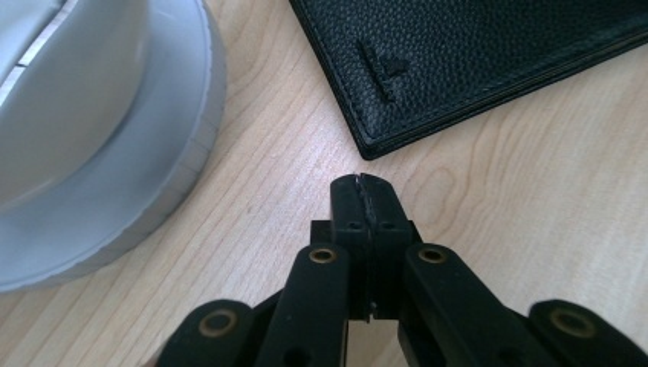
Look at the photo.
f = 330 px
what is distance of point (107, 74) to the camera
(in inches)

Around 3.4 in.

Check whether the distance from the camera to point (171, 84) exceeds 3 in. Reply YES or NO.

YES

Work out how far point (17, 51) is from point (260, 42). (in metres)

Straight line: 0.095 m.

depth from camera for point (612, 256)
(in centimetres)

Point (612, 256) sits about 12.0 cm away.

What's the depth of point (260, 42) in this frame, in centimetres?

14.9 cm or so.

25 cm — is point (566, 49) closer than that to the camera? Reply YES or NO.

YES

